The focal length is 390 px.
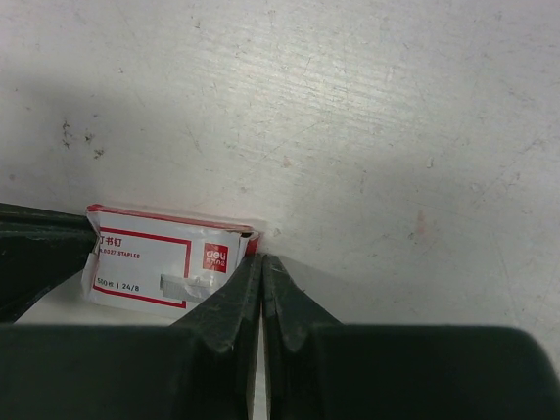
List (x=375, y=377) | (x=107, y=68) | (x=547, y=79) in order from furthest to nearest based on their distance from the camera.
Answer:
(x=107, y=68) → (x=547, y=79) → (x=375, y=377)

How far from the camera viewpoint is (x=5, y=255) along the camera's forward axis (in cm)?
12.4

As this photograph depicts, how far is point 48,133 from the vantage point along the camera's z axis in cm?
16.1

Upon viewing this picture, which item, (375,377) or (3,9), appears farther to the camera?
(3,9)

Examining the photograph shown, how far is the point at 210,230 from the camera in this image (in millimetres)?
144

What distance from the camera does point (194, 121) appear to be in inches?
5.85

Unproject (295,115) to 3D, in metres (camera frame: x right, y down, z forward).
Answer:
(0.005, -0.035, 0.141)

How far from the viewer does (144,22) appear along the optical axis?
14.7 centimetres

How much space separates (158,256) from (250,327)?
3.15 inches

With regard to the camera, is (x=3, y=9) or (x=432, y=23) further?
(x=3, y=9)

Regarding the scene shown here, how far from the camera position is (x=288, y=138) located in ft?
0.47

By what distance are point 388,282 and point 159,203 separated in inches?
3.74

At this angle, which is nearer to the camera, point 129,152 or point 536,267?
point 536,267

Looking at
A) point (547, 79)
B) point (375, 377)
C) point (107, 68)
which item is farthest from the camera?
point (107, 68)

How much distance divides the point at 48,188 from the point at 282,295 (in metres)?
0.12

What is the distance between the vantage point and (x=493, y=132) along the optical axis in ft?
0.43

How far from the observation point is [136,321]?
165mm

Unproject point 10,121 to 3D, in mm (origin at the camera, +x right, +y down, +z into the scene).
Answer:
(-118, -39, 164)

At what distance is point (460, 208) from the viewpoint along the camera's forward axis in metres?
0.14

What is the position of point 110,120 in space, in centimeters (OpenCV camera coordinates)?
(-6.9, -3.6, 15.5)

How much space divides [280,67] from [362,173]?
0.05m

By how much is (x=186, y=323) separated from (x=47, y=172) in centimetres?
12.4

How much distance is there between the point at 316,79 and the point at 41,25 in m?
0.12
